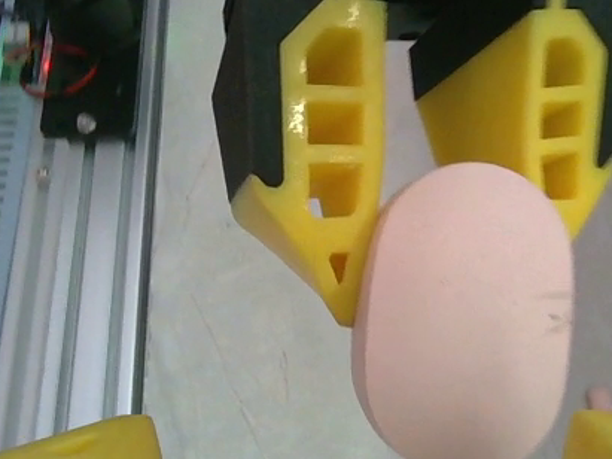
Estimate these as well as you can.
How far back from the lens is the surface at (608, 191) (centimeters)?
45.3 centimeters
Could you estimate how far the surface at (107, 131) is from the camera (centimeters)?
45.6 centimeters
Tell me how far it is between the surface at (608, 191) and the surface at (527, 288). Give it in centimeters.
40.3 centimeters
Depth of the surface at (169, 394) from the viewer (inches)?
15.5 inches
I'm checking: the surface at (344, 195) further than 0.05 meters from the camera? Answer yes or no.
yes
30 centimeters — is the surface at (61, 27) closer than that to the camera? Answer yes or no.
no
